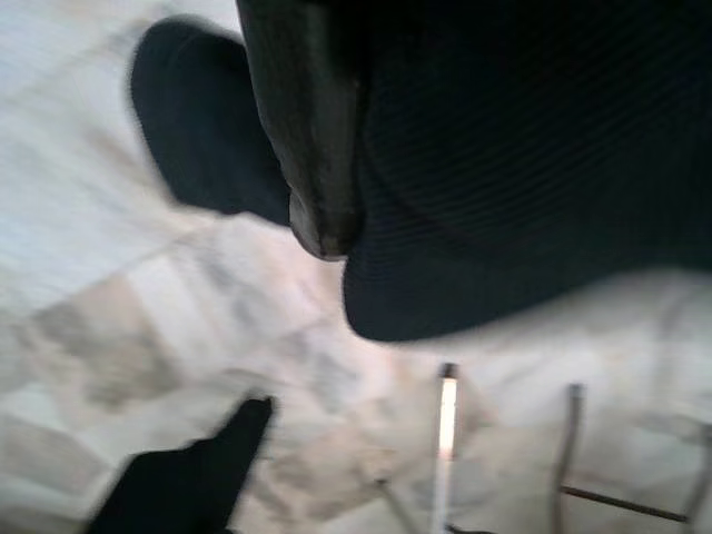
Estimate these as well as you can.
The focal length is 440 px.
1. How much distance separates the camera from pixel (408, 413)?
1017 mm.
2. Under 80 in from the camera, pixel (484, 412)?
Yes.
